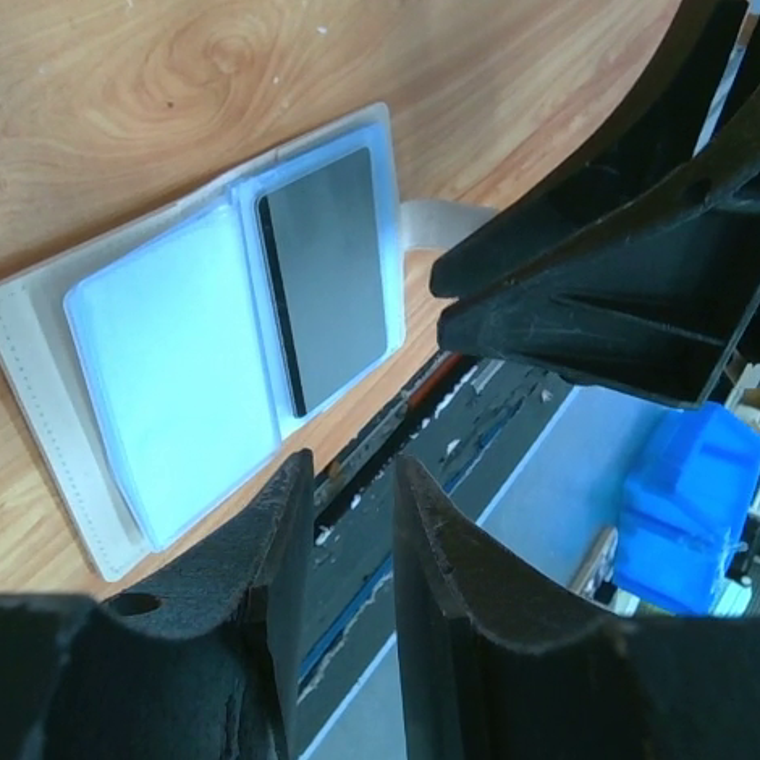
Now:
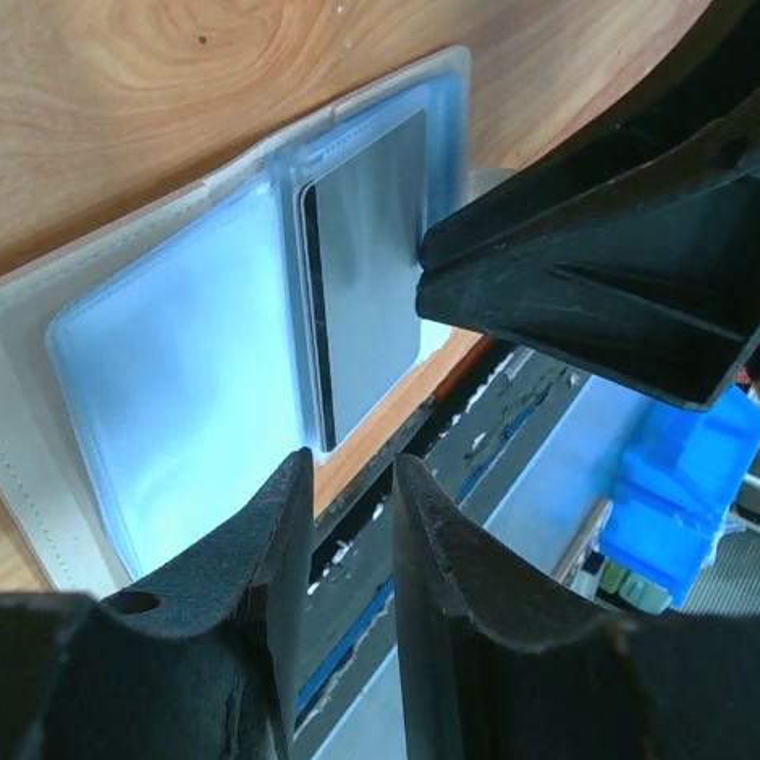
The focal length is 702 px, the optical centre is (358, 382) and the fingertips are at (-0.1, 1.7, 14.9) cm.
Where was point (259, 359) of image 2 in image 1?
[231, 341]
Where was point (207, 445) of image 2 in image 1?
[191, 408]
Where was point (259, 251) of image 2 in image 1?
[225, 254]
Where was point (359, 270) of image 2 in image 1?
[313, 270]
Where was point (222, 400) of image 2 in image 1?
[203, 364]
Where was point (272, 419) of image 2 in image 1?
[243, 386]
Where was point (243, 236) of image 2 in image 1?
[211, 242]
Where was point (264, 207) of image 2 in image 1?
[226, 221]
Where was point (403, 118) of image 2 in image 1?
[338, 156]
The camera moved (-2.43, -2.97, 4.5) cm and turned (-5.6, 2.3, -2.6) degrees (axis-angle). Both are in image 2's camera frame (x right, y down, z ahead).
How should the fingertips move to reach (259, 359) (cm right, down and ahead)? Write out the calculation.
Match in image 1: (231, 341)
Lens distortion: small
Without the rotation = (231, 341) rotated by (5.6, -2.3, 2.6) degrees = (204, 264)
Disparity in y = 264 - 359 = -95 px
Pixels from centre = 264 - 382 = -118 px
Depth = (focal length · move down - pixels from centre · move ahead) / disparity = (702 · (-2.97) - (-118) · 4.5) / (-95) = (-2084.94 - (-531)) / (-95) = -1553.94 / (-95) = 16.4 cm
Right of the camera = (x - centre x) · depth / focal length = (259 - 358) · 16.4 / 702 = -2.3 cm
Down from the camera = (y - centre y) · depth / focal length = (359 - 382) · 16.4 / 702 = -0.5 cm
Offset = (right, down, depth) - fingertips = (-2.3, -0.5, 16.4) - (-0.1, 1.7, 14.9) = (-2.2, -2.2, 1.5) cm
Between the fingers? no
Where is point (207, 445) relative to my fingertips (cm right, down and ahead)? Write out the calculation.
Match in image 1: (191, 408)
Lens distortion: small
Without the rotation = (191, 408) rotated by (5.6, -2.3, 2.6) degrees = (161, 331)
Disparity in y = 331 - 445 = -114 px
Pixels from centre = 331 - 382 = -51 px
Depth = (focal length · move down - pixels from centre · move ahead) / disparity = (702 · (-2.97) - (-51) · 4.5) / (-114) = (-2084.94 - (-229.5)) / (-114) = -1855.44 / (-114) = 16.3 cm
Right of the camera = (x - centre x) · depth / focal length = (207 - 358) · 16.3 / 702 = -3.5 cm
Down from the camera = (y - centre y) · depth / focal length = (445 - 382) · 16.3 / 702 = 1.5 cm
Offset = (right, down, depth) - fingertips = (-3.5, 1.5, 16.3) - (-0.1, 1.7, 14.9) = (-3.4, -0.2, 1.4) cm
Between the fingers? maybe
